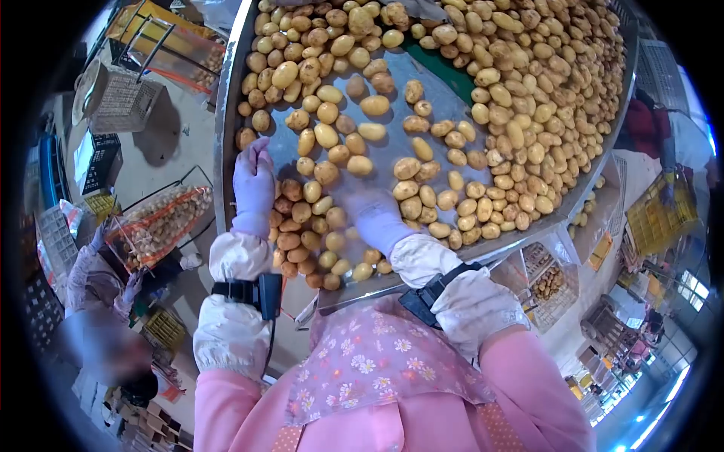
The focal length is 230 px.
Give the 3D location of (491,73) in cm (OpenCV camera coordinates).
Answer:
(23.3, -32.5, 32.1)

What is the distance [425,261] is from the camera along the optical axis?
331 millimetres

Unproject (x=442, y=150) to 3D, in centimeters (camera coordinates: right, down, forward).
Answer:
(14.8, -19.0, 45.3)

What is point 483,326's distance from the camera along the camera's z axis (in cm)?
27.3

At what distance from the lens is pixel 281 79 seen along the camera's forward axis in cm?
31.7

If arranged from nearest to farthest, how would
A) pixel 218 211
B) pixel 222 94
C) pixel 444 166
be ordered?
pixel 222 94
pixel 218 211
pixel 444 166

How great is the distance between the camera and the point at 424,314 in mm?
343

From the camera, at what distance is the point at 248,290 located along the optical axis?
291 mm

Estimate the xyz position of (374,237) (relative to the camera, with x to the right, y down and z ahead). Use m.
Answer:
(0.004, -0.003, 0.379)

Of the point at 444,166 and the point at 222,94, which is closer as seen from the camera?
the point at 222,94

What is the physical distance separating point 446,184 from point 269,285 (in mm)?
401

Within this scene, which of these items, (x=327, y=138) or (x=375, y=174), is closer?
(x=327, y=138)

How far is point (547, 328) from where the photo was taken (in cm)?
101.0

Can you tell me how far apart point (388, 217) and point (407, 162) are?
12.7 cm

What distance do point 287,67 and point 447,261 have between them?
431 mm

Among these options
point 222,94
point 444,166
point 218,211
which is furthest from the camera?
point 444,166

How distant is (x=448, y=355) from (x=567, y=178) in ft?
1.829

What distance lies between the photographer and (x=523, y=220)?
460mm

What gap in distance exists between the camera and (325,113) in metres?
0.374

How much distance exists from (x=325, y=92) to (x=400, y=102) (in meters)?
0.147

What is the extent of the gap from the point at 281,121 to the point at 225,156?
13.3 centimetres

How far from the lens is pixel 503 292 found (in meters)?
0.294
